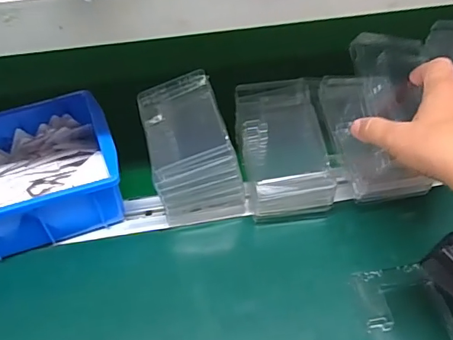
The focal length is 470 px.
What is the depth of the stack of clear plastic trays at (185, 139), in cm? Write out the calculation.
Opposite edges: (171, 81), (209, 222)
True size ≈ 14.3 cm
Size in pixels = √((209 − 171)² + (222 − 81)²) = 146 px
Distance from the camera = focal length × true size / size in pixels = 470 × 14.3 / 146 = 46.0 cm
